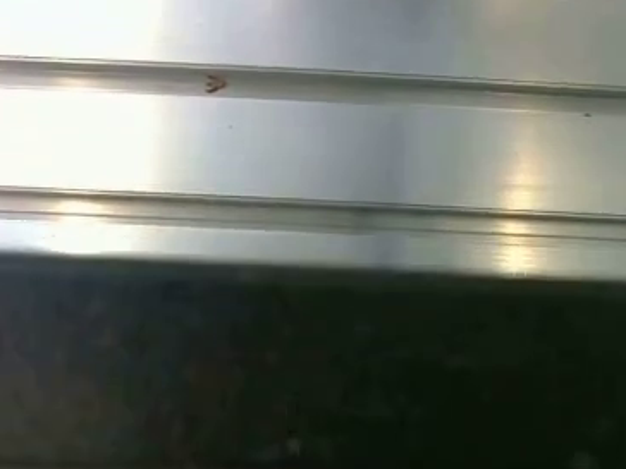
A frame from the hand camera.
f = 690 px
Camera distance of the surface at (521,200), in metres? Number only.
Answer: 0.214
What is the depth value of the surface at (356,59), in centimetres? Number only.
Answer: 21.6
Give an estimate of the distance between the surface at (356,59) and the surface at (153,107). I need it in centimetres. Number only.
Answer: 6.4
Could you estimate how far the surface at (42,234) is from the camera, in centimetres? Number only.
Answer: 20.1
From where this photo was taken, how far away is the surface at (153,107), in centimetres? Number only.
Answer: 21.1
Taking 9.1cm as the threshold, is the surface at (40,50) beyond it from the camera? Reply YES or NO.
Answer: YES
